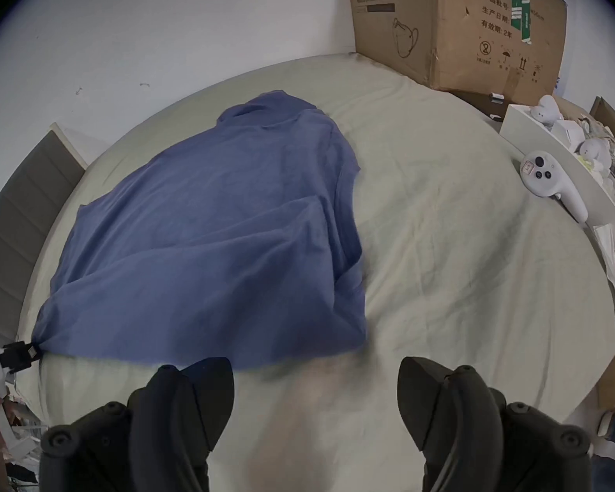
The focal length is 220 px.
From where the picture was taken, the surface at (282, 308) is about 17.5 cm away.
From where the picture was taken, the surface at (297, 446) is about 10.7 cm away.
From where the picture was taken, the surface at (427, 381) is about 7.1 cm away.
